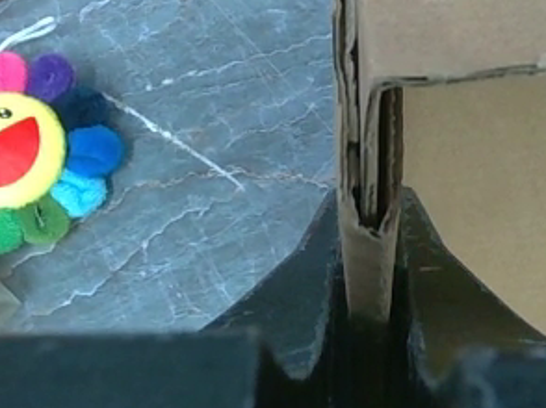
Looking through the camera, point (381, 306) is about 0.093 metres away.
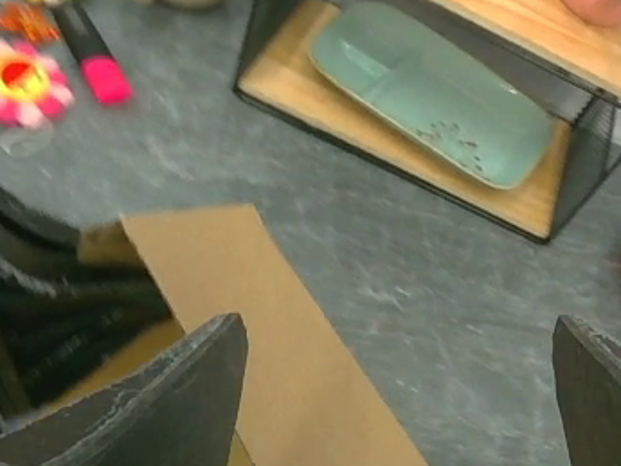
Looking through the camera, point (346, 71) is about 0.605 metres away.
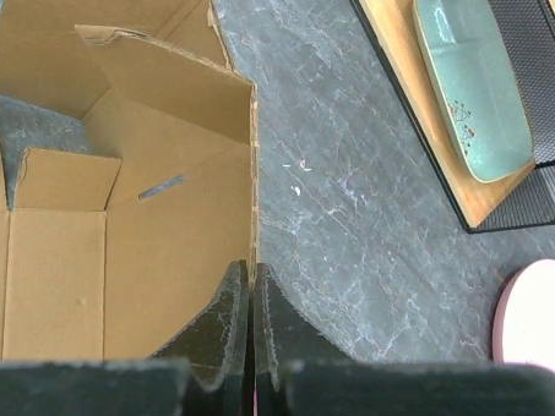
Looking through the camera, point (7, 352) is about 0.276 metres away.
